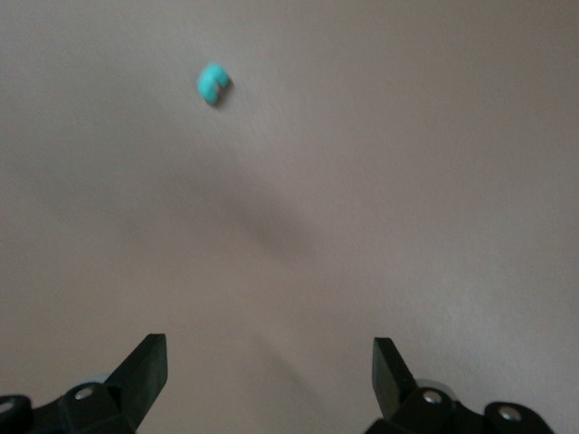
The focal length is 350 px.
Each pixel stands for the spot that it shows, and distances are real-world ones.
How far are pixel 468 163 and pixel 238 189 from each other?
0.163m

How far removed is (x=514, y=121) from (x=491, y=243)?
8.7cm

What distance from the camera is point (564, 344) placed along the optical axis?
246 mm

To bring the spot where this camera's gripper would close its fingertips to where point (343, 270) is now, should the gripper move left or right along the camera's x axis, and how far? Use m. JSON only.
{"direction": "right", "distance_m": 0.047}

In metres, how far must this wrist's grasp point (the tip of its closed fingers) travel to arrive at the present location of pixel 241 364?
0.105

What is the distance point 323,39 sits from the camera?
0.246 meters

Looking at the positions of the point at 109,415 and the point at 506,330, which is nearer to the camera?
the point at 109,415

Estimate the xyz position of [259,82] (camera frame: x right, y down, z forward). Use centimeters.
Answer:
(-2.4, -9.8, 24.8)

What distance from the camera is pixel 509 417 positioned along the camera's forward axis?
3.65 inches

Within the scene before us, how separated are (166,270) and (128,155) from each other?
0.088 meters

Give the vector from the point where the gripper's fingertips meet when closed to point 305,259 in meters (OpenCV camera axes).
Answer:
(0.020, -0.035, 0.087)

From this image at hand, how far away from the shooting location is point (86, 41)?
252 mm

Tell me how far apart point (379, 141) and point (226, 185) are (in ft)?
0.370

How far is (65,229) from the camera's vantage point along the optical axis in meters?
0.257

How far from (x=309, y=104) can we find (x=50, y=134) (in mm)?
191

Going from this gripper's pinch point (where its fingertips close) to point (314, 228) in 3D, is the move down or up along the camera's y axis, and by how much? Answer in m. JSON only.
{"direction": "up", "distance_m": 0.057}

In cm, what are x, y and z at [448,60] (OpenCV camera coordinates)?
(10.9, -11.2, 24.3)

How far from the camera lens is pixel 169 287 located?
25.6cm

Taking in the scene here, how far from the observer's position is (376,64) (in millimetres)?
245

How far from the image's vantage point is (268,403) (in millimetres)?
256

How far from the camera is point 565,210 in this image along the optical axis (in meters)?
0.243

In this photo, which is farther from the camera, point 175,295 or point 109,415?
point 175,295

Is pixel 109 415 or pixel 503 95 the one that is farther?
pixel 503 95

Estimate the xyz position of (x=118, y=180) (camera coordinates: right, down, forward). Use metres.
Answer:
(-0.127, -0.030, 0.255)

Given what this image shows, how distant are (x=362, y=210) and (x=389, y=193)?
0.073ft
